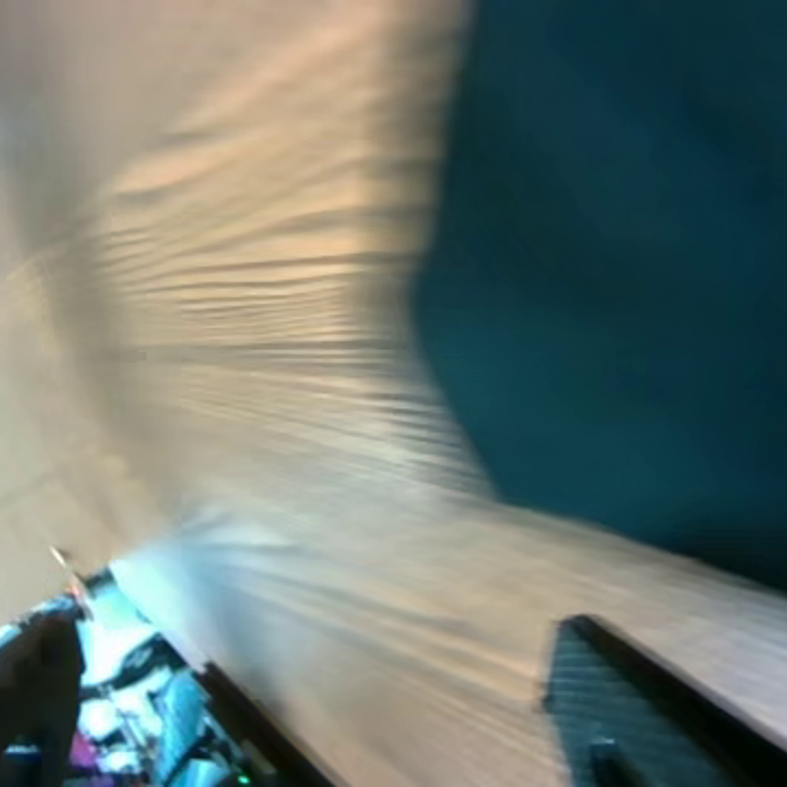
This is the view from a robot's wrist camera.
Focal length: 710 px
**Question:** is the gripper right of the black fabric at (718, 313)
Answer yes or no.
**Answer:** No

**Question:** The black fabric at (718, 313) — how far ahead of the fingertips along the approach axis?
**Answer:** ~27 mm

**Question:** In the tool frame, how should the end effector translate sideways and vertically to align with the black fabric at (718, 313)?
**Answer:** 59 mm to the right, then 38 mm up

